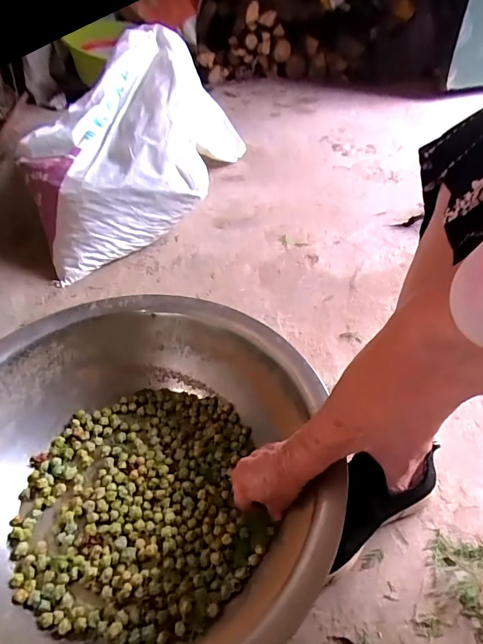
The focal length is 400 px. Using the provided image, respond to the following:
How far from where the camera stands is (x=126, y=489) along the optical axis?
1.688 ft

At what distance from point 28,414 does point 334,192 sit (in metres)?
0.956

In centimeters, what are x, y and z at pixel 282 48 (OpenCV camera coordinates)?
(21.5, -141.9, 207.1)

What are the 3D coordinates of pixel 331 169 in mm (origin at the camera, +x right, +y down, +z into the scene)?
(289, -491, 1285)

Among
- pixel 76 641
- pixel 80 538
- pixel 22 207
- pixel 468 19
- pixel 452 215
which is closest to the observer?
pixel 452 215

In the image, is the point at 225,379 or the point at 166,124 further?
the point at 166,124

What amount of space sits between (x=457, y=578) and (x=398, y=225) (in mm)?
787

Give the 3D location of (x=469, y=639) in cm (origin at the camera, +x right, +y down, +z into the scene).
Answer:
(23.7, 33.0, 41.5)

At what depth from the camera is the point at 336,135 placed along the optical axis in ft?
4.979

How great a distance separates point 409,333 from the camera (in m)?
0.294

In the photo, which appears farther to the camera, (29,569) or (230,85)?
(230,85)

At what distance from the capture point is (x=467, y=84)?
1.820m

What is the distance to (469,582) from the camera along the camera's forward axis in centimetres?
44.8

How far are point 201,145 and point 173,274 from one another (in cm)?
50.4

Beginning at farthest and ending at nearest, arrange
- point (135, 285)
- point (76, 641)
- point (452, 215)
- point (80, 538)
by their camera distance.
1. point (135, 285)
2. point (80, 538)
3. point (76, 641)
4. point (452, 215)

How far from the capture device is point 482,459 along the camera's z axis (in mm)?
562

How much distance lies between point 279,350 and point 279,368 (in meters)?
0.025

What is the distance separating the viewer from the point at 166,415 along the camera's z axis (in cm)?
59.6

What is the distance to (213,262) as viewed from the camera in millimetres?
888

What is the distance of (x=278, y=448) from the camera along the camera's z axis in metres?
0.427

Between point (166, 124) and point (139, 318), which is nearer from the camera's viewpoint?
point (139, 318)

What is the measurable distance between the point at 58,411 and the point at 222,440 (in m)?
0.241

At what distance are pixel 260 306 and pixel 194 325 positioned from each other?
224 millimetres
